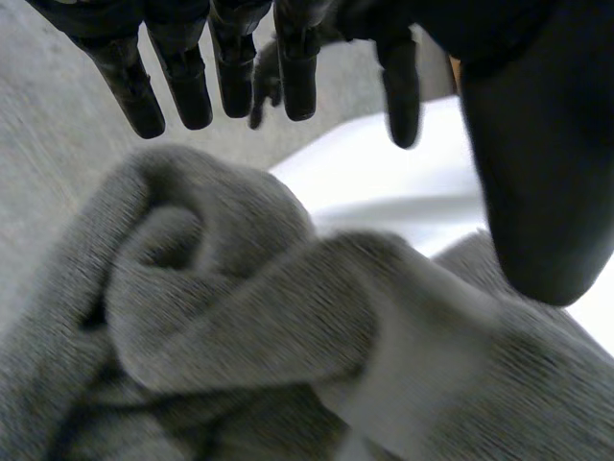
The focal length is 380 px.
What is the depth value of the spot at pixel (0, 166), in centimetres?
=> ~56.5cm
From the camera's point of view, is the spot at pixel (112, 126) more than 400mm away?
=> yes
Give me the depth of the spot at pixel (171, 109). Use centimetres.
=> ~71.6cm
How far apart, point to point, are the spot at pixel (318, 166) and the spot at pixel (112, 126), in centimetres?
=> ~38.3cm
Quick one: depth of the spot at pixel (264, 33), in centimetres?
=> ~83.6cm
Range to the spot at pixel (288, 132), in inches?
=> ~35.2in
